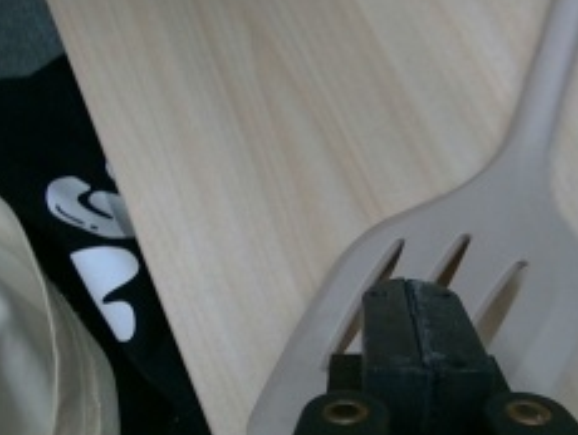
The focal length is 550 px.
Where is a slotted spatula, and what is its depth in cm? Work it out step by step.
Location: (486, 242)
Endpoints: (415, 209), (577, 341)
Size in the image = √((577 - 415)² + (341 - 209)²) = 209 px
Actual size ≈ 6.5 cm
Distance = focal length · actual size / size in the image = 550 · 6.5 / 209 = 17.1 cm
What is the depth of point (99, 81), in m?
0.199
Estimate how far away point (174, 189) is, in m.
0.188
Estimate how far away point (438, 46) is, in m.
0.192
